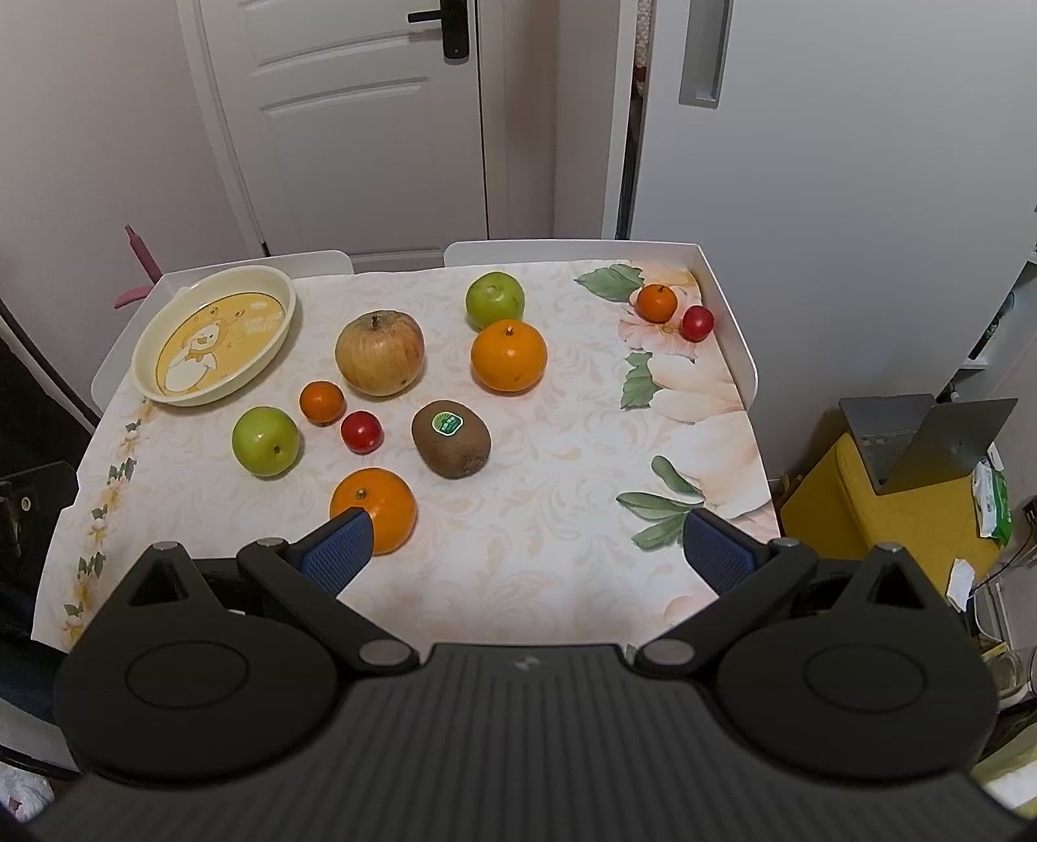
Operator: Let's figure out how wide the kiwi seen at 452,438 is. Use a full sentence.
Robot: For the kiwi seen at 452,438, the width is 5.2 cm.
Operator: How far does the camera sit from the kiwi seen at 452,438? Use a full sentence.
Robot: Looking through the camera, the kiwi seen at 452,438 is about 32.7 cm away.
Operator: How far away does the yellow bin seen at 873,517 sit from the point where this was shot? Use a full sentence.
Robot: The yellow bin seen at 873,517 sits 64.7 cm from the camera.
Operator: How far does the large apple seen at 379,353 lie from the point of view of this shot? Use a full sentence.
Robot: From the lens, the large apple seen at 379,353 is about 35.2 cm away.
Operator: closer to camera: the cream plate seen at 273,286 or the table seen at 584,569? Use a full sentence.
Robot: Of the cream plate seen at 273,286 and the table seen at 584,569, the lower depth value goes to the table.
